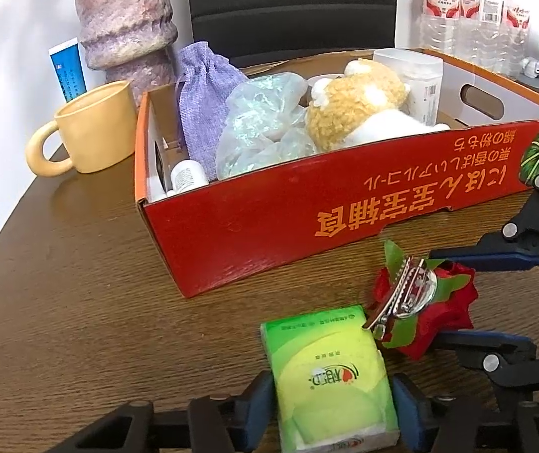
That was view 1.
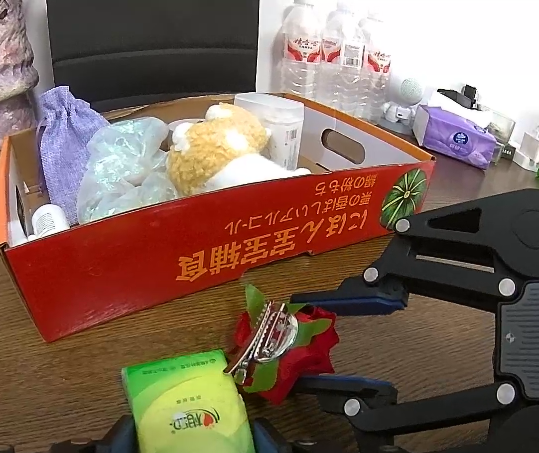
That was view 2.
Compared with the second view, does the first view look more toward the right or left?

left

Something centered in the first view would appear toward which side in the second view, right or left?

left

